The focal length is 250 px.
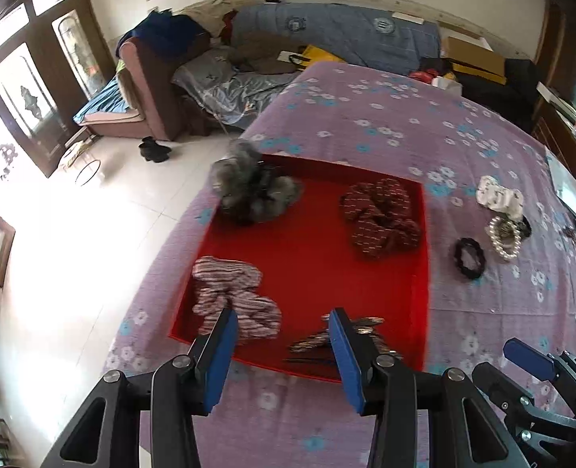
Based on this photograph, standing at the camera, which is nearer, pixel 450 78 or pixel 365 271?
pixel 365 271

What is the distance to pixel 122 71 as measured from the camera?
1.083 meters

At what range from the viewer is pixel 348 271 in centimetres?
24.8

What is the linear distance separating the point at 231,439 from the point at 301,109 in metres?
0.498

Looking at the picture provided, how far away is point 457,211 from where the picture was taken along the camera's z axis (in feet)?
0.947

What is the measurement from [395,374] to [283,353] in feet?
0.531

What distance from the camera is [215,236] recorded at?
0.261 meters

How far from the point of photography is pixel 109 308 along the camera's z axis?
1.014 metres

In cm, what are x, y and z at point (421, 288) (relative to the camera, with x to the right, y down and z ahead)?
(13.6, 5.3, 21.7)

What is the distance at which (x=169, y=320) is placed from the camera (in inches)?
8.93

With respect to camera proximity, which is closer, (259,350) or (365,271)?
(259,350)

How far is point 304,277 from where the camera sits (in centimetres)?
24.7

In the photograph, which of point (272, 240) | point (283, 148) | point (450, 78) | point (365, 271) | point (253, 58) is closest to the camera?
point (365, 271)

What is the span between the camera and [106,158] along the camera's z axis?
1.741 meters

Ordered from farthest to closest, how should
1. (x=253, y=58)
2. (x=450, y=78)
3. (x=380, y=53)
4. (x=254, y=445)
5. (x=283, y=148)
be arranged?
(x=253, y=58) > (x=380, y=53) > (x=450, y=78) > (x=283, y=148) > (x=254, y=445)

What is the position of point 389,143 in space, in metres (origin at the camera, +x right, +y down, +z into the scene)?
(0.167, -0.153, 0.363)

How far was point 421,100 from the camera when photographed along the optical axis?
453 millimetres

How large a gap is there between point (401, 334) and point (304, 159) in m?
0.225

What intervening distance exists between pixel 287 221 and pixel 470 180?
1.044ft

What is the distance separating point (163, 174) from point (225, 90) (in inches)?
27.31

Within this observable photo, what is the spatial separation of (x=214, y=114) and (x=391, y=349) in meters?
1.539

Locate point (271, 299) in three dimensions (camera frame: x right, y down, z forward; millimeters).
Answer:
(-16, 65, 237)

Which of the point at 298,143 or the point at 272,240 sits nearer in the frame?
the point at 272,240
